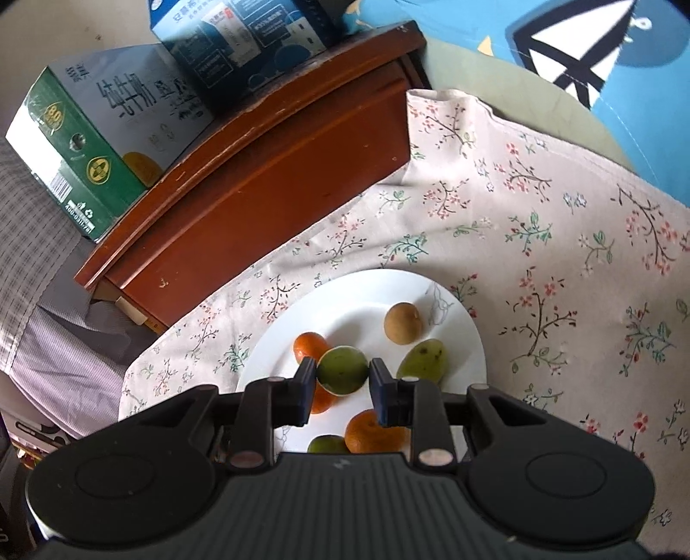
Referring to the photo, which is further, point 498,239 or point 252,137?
point 252,137

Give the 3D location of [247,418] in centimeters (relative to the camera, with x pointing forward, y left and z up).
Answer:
(7.3, 2.3, -3.2)

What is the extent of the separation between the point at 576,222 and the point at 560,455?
7.64 inches

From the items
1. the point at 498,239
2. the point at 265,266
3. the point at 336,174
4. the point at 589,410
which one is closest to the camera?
the point at 589,410

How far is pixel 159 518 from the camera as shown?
0.119 ft

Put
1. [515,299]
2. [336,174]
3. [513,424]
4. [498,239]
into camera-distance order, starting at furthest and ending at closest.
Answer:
[336,174], [498,239], [515,299], [513,424]

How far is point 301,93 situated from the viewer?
25.7 cm

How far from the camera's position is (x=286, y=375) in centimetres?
26.7

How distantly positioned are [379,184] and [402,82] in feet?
0.394

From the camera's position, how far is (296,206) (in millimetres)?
353

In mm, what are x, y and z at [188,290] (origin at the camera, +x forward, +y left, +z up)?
(389, 199, -1)

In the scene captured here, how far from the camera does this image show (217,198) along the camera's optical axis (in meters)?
0.320

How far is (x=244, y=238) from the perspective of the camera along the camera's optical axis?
36.4cm

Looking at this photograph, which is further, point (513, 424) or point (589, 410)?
point (589, 410)

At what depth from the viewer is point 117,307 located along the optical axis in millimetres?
526

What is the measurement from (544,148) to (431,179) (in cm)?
16.8

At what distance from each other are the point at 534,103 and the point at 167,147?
393 mm

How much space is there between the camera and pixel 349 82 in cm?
27.1

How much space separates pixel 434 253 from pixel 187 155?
0.830ft

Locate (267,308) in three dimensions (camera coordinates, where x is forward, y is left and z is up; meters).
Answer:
(0.341, 0.078, -0.020)

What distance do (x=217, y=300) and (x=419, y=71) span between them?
1.211ft

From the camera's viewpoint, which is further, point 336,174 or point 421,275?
point 336,174

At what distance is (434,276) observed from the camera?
256 millimetres
